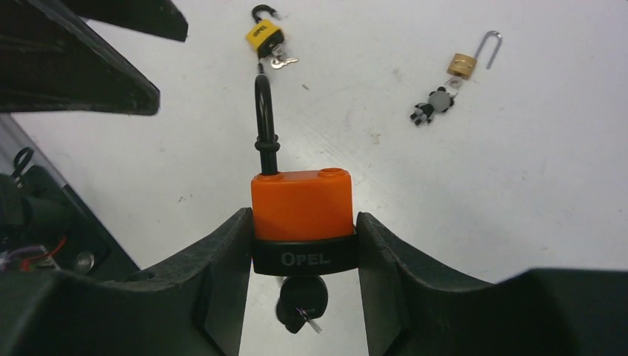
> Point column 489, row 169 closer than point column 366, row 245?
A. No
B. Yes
A
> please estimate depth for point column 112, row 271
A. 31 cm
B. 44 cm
B
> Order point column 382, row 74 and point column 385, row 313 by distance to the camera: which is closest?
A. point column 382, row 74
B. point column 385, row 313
B
